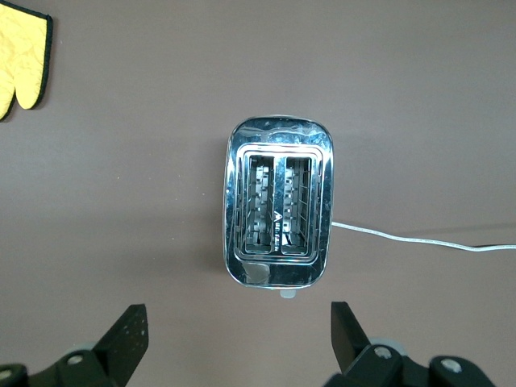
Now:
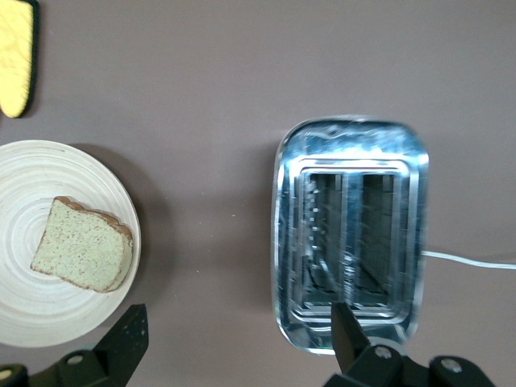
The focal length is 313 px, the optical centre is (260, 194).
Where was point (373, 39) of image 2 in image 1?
[317, 59]
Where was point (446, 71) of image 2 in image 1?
[373, 85]
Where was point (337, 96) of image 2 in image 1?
[288, 102]
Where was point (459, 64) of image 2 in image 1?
[383, 81]
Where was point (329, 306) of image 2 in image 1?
[263, 252]
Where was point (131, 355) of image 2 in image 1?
on the gripper
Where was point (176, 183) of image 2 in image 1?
[158, 167]
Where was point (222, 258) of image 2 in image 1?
[194, 229]
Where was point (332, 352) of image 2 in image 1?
[265, 286]
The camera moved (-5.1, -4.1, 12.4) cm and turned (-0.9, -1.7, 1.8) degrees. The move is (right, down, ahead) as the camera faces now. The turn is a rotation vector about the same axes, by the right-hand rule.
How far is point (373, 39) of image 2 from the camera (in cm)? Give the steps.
In image 1: (317, 59)
Lens distortion: small
With the camera's turn undone = (317, 59) rotated by (0.9, 1.7, -1.8) degrees = (323, 50)
Shift in x = 323 - 373 = -50 px
Pixels from centre = 323 - 260 = 63 px
Depth = (focal length · move right - pixels from centre · move ahead) / shift = (313 · (-5.1) - 63 · 12.4) / (-50) = (-1596.3 - 781.2) / (-50) = -2377.5 / (-50) = 47.5 cm
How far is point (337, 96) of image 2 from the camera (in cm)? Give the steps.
In image 1: (288, 102)
Lens distortion: small
With the camera's turn undone = (288, 102) rotated by (0.9, 1.7, -1.8) degrees = (295, 95)
Shift in x = 295 - 337 = -42 px
Pixels from centre = 295 - 260 = 35 px
Depth = (focal length · move right - pixels from centre · move ahead) / shift = (313 · (-5.1) - 35 · 12.4) / (-42) = (-1596.3 - 434) / (-42) = -2030.3 / (-42) = 48.3 cm
